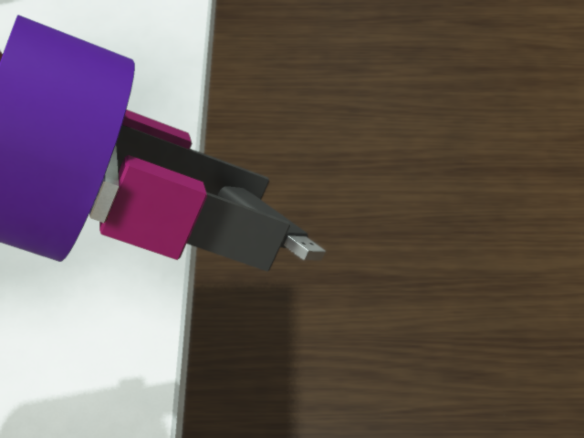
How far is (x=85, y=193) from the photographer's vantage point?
1.263ft

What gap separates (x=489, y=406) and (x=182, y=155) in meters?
1.075

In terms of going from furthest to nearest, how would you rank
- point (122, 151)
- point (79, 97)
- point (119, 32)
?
point (119, 32), point (122, 151), point (79, 97)

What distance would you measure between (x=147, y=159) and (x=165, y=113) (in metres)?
0.183

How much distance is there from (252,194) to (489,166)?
135.0 cm

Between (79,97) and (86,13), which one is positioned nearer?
(79,97)

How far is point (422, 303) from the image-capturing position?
5.145ft

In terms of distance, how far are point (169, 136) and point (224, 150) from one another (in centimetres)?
133.9

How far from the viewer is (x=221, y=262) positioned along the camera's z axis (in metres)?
1.620

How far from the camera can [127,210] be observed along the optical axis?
15.47 inches

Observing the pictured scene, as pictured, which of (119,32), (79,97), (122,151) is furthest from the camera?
(119,32)

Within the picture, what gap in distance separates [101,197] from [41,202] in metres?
0.021

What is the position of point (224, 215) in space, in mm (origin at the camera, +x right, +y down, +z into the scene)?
(-25, -1, 412)

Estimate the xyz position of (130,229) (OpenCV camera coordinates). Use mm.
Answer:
(-59, 4, 396)

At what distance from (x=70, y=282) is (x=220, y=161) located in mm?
130

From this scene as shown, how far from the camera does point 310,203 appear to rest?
1.704m

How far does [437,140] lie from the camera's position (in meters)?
1.808

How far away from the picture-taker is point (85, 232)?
1.862 ft

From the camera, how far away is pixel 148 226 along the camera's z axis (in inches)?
15.62

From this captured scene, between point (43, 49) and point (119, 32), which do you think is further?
point (119, 32)

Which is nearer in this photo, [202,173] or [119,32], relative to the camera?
[202,173]

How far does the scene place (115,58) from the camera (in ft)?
1.333

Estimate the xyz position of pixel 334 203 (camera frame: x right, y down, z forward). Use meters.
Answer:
(0.067, -0.024, 1.704)
